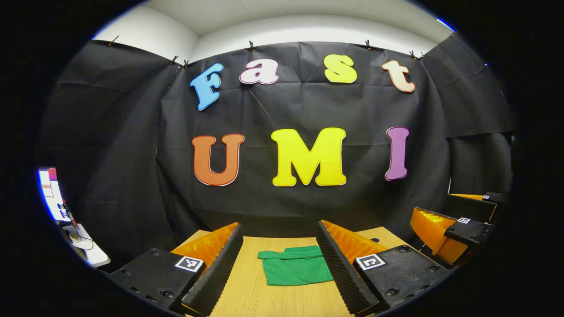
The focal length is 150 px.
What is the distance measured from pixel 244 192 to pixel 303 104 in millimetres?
553

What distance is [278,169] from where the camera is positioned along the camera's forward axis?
648mm

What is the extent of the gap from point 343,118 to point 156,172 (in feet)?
3.61

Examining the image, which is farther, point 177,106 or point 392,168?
point 177,106

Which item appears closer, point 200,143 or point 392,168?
point 392,168

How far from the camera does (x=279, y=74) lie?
2.206 ft

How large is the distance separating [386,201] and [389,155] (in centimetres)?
27.4

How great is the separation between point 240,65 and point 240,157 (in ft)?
2.09

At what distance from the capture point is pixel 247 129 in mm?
669

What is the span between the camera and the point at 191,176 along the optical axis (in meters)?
0.66

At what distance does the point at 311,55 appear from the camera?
658 mm

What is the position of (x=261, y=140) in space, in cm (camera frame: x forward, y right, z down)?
(66.0, -9.6, -9.5)

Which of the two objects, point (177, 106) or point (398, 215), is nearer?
point (398, 215)

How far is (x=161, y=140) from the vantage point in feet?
2.14

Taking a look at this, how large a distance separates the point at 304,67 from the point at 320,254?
106.0 centimetres

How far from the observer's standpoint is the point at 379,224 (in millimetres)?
602

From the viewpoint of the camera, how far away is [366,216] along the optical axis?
616mm

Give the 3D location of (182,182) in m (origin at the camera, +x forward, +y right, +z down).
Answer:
(0.656, -0.547, 0.145)

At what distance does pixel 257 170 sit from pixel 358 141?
0.51 m

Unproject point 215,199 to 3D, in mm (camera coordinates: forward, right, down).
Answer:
(652, -334, 232)

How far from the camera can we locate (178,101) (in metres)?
0.66
